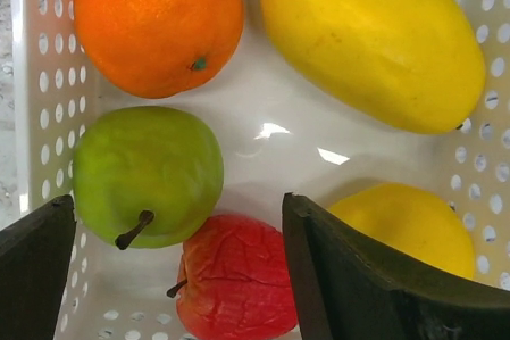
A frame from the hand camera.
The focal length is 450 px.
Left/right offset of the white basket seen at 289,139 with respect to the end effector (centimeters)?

Right 5.7 cm

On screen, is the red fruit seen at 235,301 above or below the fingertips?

Below

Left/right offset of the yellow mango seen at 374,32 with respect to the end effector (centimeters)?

Right 7.8 cm

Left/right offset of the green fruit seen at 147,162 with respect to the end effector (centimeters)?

Left 1.5 cm

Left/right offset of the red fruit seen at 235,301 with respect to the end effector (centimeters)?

Right 2.3 cm

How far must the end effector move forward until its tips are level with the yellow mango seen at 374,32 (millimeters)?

70 mm

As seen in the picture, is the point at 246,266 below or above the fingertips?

Below

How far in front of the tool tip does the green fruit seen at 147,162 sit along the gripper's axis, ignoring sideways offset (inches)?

1.3 in

